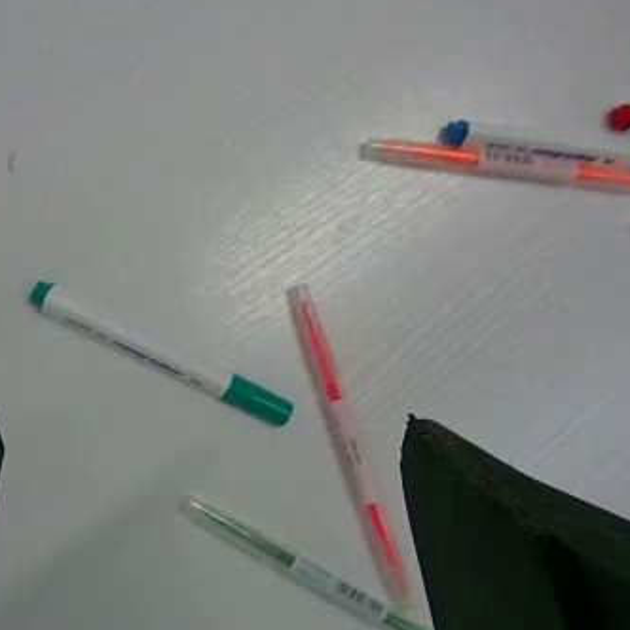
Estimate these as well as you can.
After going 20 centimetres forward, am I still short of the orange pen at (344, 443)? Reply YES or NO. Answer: NO
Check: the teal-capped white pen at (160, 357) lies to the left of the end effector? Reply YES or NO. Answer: YES
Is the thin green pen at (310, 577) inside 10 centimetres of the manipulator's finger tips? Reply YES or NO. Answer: NO
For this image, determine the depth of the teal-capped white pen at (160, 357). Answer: 32.0 centimetres
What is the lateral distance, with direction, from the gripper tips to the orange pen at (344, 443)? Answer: 5.9 centimetres to the right
